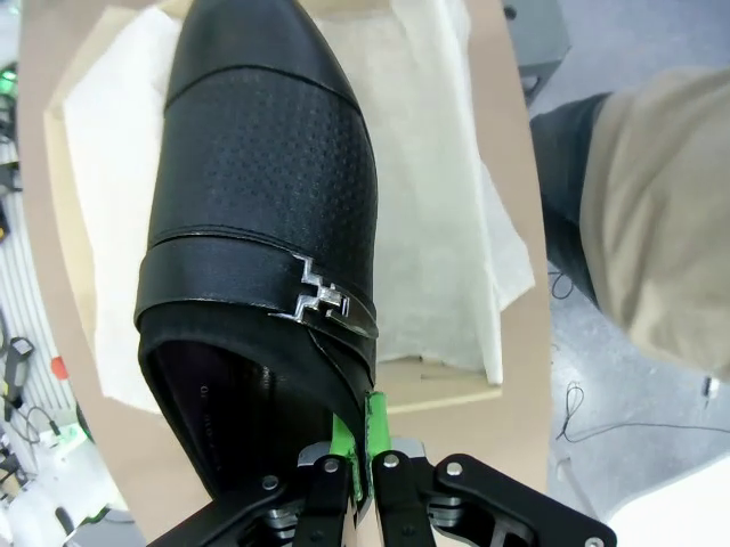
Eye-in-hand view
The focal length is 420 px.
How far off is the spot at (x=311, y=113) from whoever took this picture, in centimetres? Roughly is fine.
The spot at (x=311, y=113) sits about 12 centimetres away.
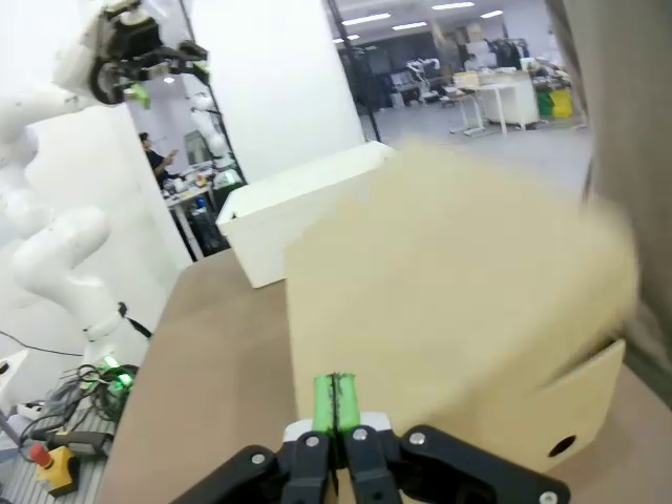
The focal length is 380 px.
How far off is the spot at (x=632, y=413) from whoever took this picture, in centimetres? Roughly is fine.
The spot at (x=632, y=413) sits about 22 centimetres away.
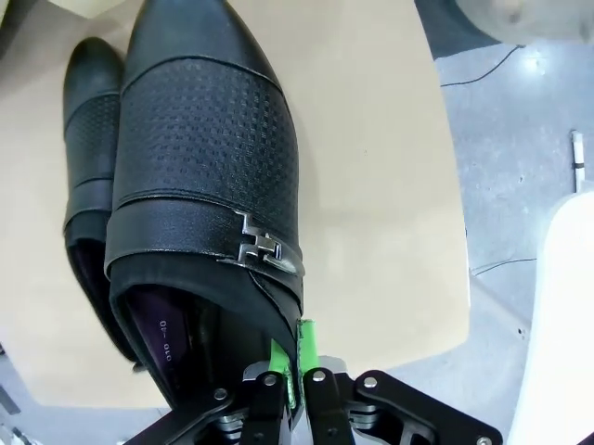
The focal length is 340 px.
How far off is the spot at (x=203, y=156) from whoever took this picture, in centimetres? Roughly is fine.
The spot at (x=203, y=156) sits about 11 centimetres away.
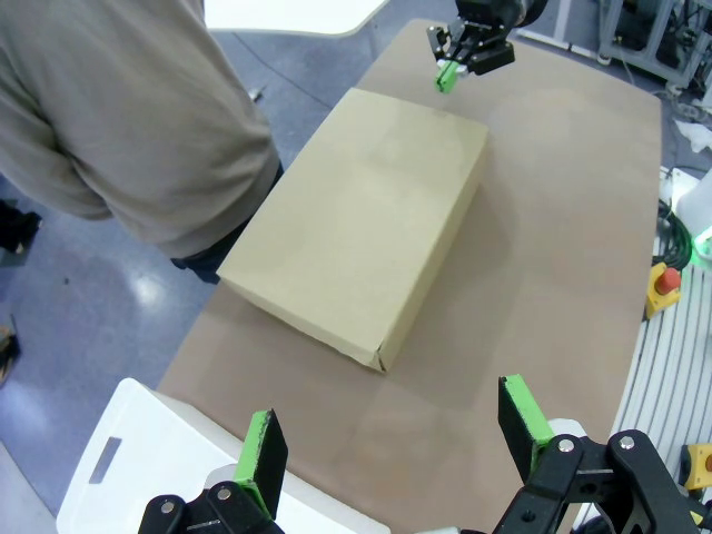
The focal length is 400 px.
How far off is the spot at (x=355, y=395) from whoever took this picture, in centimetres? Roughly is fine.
The spot at (x=355, y=395) sits about 50 centimetres away.
